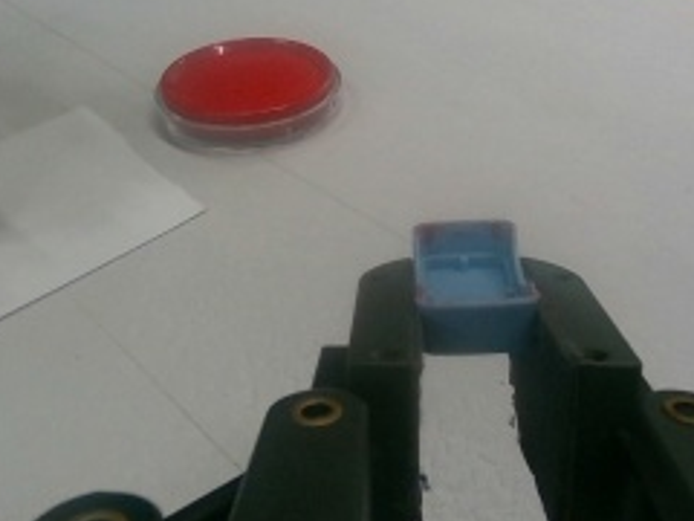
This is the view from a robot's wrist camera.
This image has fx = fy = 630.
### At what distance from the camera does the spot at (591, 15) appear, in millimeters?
358

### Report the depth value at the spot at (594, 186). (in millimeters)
236

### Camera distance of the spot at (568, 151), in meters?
0.253

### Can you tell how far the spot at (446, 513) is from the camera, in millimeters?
144

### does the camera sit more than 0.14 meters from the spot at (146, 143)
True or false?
True.

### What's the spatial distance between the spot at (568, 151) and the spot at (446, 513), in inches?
6.5

